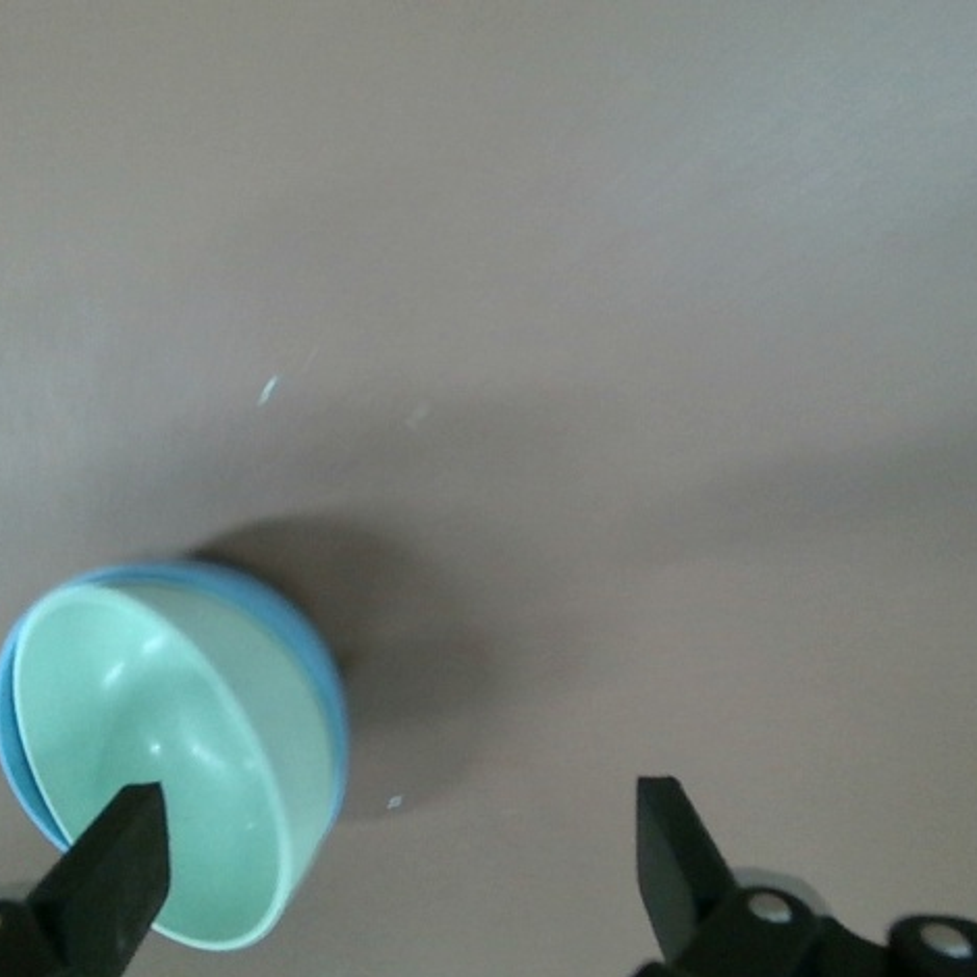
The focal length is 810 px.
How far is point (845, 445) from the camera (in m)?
0.283
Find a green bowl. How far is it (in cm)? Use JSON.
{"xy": [144, 684], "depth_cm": 32.2}
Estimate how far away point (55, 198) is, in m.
0.301
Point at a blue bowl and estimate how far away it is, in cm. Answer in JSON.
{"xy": [240, 591], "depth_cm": 29.8}
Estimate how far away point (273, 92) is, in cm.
28.0
